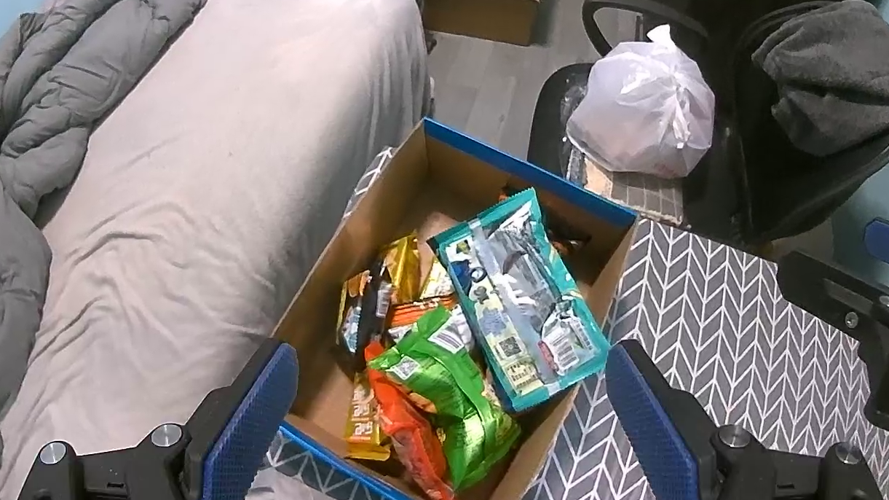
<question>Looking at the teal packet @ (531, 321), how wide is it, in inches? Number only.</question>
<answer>3.4</answer>
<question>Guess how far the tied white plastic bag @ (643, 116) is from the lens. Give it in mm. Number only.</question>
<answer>646</answer>
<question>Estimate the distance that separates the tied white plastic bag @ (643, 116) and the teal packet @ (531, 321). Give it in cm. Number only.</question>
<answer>47.3</answer>
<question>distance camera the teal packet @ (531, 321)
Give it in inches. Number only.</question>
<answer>12.6</answer>
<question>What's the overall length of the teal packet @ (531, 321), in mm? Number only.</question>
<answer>151</answer>
